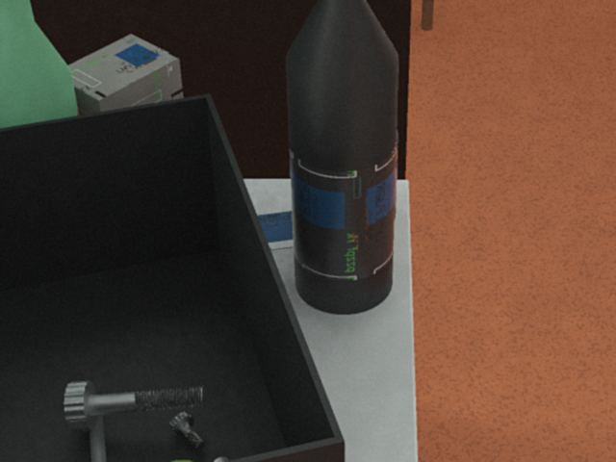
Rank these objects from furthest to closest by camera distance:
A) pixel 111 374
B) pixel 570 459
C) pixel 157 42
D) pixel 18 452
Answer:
pixel 570 459 > pixel 157 42 > pixel 111 374 > pixel 18 452

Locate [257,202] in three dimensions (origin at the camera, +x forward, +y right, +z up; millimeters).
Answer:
(1169, -50, 28)

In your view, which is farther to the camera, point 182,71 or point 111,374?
point 182,71

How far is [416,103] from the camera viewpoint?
2617 millimetres

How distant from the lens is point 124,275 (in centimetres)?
108.5

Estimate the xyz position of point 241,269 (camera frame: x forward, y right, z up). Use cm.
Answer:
(98.9, -5.6, -3.2)

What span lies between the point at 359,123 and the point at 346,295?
0.578 ft

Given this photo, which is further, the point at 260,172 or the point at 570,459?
the point at 570,459

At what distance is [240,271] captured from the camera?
999mm

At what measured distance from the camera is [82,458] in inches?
36.18

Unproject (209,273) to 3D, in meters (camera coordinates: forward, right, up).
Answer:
(1.084, -0.090, -0.039)

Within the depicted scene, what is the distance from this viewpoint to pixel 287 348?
827mm

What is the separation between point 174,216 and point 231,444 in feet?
0.785

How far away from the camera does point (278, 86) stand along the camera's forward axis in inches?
60.63

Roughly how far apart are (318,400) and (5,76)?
16.16 inches

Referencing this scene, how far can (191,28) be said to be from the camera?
1.492 metres

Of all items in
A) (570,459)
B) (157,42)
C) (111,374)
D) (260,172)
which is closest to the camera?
(111,374)

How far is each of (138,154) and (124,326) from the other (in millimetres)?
149

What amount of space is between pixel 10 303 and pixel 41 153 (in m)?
0.150

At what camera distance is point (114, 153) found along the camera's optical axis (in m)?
1.015

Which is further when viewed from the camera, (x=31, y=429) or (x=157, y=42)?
(x=157, y=42)

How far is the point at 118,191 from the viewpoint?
1.040m

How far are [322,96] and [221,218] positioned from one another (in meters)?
0.195
